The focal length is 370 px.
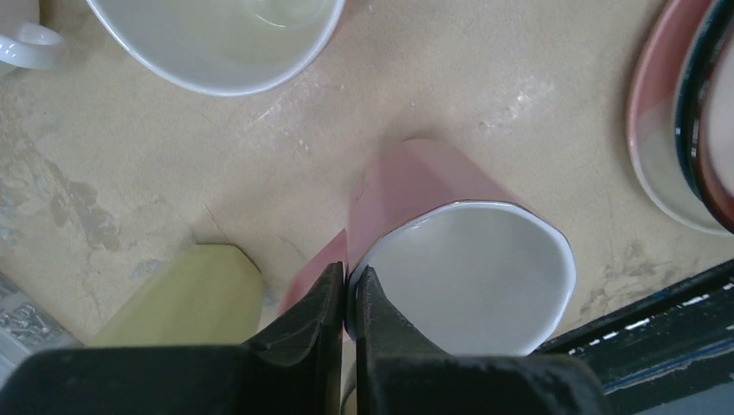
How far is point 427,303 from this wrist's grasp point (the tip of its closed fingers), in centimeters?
4.6

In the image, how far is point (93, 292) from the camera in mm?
304

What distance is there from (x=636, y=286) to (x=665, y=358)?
0.293 ft

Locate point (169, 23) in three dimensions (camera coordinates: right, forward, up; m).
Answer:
(-0.071, 0.130, 0.065)

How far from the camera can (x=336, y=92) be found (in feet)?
0.731

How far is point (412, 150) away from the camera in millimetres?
201

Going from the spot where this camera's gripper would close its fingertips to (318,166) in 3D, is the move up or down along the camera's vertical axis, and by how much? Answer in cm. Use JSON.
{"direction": "up", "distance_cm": 5.3}

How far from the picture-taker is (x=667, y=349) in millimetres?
319

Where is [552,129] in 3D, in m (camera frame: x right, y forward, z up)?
(0.113, 0.232, 0.050)

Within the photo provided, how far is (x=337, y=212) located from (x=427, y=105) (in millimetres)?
95

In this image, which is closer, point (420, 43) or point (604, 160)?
point (420, 43)

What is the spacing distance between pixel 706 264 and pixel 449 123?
0.767ft

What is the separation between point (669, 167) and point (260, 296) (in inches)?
11.22

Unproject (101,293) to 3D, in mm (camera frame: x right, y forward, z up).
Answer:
(-222, 304, -69)

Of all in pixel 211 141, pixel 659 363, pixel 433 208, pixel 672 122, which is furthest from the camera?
pixel 659 363

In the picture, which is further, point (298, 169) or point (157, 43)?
point (298, 169)

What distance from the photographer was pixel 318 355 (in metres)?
0.068

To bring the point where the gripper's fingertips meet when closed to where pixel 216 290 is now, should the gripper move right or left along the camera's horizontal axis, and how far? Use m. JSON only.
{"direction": "left", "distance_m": 0.088}

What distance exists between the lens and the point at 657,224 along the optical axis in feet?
0.868

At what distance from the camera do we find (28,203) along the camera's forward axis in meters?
0.263

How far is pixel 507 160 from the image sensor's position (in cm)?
24.3

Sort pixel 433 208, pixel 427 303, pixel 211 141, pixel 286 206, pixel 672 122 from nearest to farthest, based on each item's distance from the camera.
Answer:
pixel 433 208, pixel 427 303, pixel 672 122, pixel 211 141, pixel 286 206

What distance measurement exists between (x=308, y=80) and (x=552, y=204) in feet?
0.598

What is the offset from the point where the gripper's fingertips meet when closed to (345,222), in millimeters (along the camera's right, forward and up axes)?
(-11, 119, 15)

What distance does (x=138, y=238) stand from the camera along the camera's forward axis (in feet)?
0.906

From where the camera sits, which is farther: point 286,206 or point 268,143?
point 286,206

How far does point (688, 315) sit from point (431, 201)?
1.022ft
